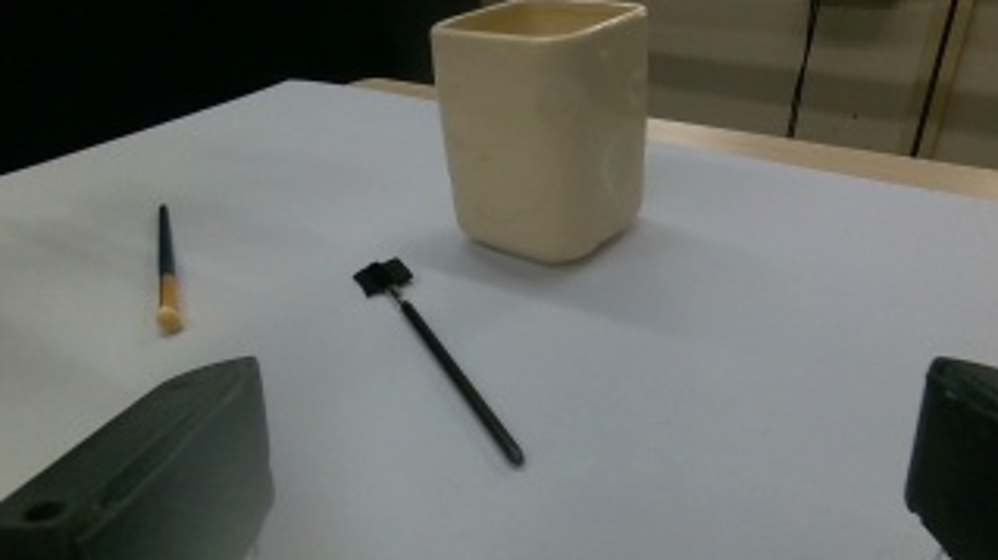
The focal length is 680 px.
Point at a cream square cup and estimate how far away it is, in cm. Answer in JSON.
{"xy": [539, 117], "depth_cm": 29.2}
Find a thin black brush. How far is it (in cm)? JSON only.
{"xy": [452, 373], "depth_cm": 27.2}
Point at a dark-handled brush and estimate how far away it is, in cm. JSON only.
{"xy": [164, 270], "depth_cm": 35.2}
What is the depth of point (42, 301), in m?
0.351
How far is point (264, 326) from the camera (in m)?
0.316
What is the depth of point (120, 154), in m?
0.537
